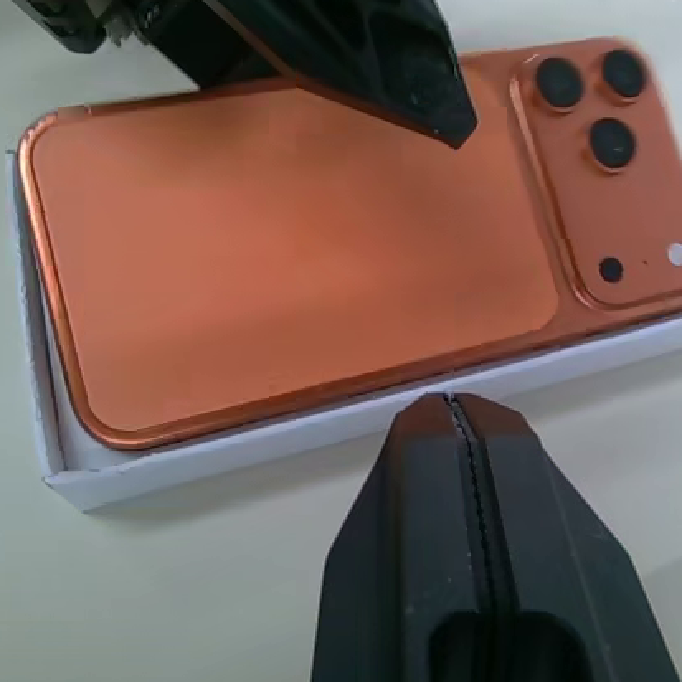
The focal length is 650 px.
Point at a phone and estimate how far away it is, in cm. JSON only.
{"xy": [172, 230], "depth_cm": 13.5}
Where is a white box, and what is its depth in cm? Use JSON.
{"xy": [94, 474], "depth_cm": 13.1}
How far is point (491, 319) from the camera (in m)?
0.151
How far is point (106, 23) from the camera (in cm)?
13.2
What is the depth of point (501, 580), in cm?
6.2
